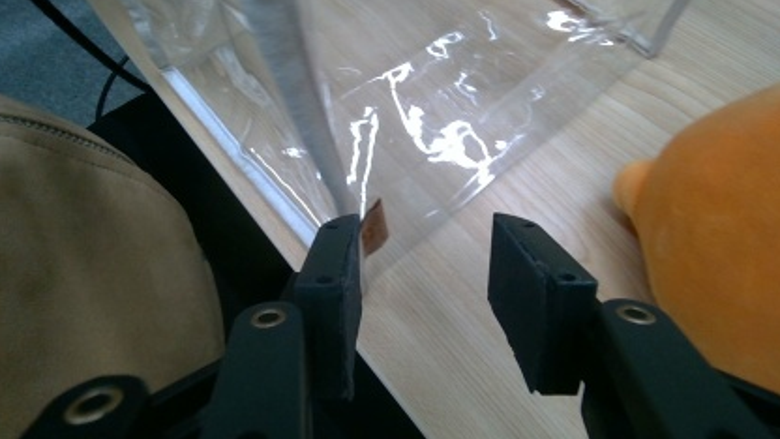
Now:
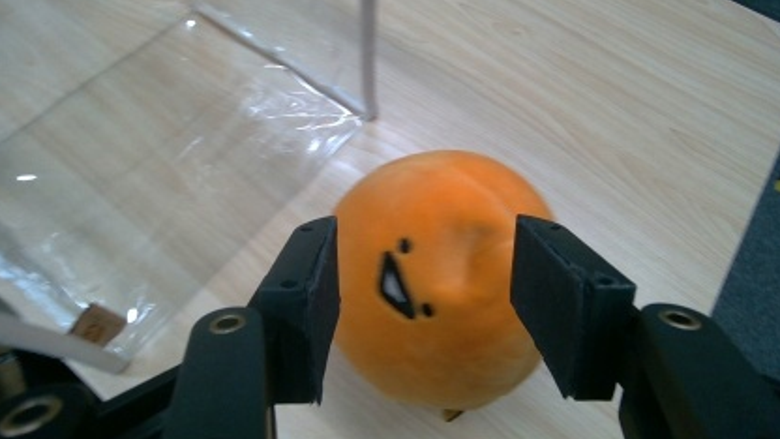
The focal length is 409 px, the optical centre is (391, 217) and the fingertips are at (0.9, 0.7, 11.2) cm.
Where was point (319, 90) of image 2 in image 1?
[596, 24]
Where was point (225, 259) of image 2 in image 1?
[478, 193]
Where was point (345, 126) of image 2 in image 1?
[618, 60]
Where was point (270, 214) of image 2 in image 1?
[530, 149]
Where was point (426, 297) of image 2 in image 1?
out of view
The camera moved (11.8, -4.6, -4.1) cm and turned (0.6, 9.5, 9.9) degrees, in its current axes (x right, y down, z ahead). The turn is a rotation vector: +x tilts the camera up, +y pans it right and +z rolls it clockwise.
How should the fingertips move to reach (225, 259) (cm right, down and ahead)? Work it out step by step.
In image 1: (478, 193)
Lens distortion: small
Without the rotation = (478, 193) rotated by (-0.6, -9.5, -9.9) degrees = (404, 189)
Parallax in x = 404 - 225 = 179 px
Pixels from centre = 404 - 391 = 13 px
Depth = (focal length * move right - pixels from centre * move ahead) / parallax = (409 * 11.8 - 13 * (-4.1)) / 179 = (4826.2 - (-53.3)) / 179 = 4879.5 / 179 = 27.3 cm
Right of the camera = (x - centre x) * depth / focal length = (225 - 391) * 27.3 / 409 = -11.1 cm
Down from the camera = (y - centre y) * depth / focal length = (259 - 217) * 27.3 / 409 = 2.8 cm
Offset = (right, down, depth) - fingertips = (-11.1, 2.8, 27.3) - (0.9, 0.7, 11.2) = (-12.0, 2.1, 16.1) cm
Would the fingertips close on that exact spot? no
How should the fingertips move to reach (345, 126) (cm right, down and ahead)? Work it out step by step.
In image 1: (618, 60)
Lens distortion: small
Without the rotation = (618, 60) rotated by (-0.6, -9.5, -9.9) degrees = (509, 47)
Parallax in x = 509 - 345 = 164 px
Pixels from centre = 509 - 391 = 118 px
Depth = (focal length * move right - pixels from centre * move ahead) / parallax = (409 * 11.8 - 118 * (-4.1)) / 164 = (4826.2 - (-483.8)) / 164 = 5310 / 164 = 32.4 cm
Right of the camera = (x - centre x) * depth / focal length = (345 - 391) * 32.4 / 409 = -3.6 cm
Down from the camera = (y - centre y) * depth / focal length = (126 - 217) * 32.4 / 409 = -7.2 cm
Offset = (right, down, depth) - fingertips = (-3.6, -7.2, 32.4) - (0.9, 0.7, 11.2) = (-4.5, -7.9, 21.2) cm
Would the fingertips close on that exact spot? no
